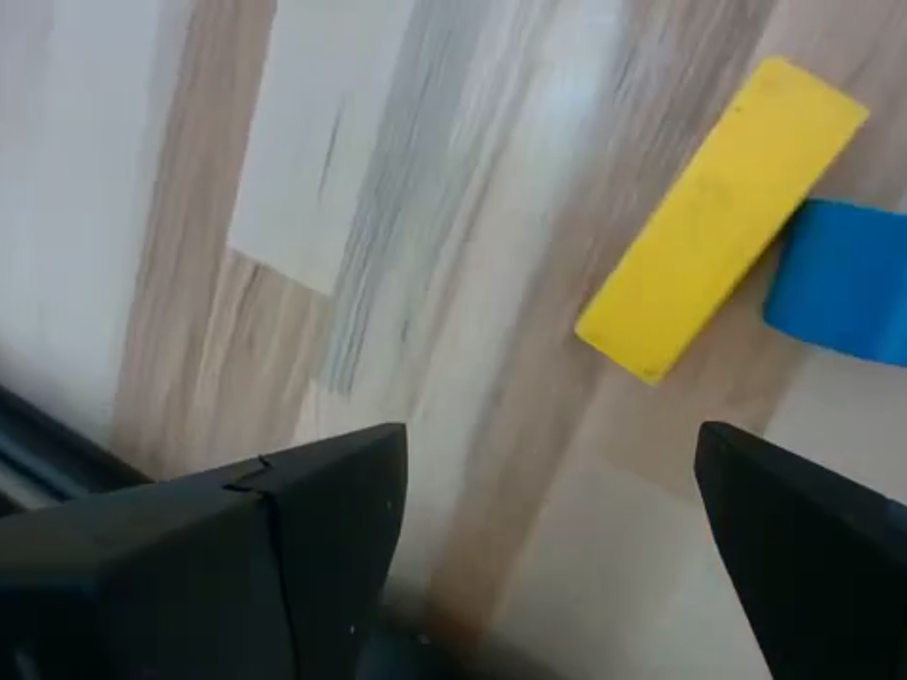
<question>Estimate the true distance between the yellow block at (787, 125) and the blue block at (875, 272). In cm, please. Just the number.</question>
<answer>3.7</answer>
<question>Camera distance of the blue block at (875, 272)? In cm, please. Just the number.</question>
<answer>13.1</answer>
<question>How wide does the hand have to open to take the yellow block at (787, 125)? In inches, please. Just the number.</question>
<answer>1.0</answer>
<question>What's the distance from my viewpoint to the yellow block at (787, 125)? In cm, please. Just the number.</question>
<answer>13.3</answer>
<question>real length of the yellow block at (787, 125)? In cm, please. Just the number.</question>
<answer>7.7</answer>
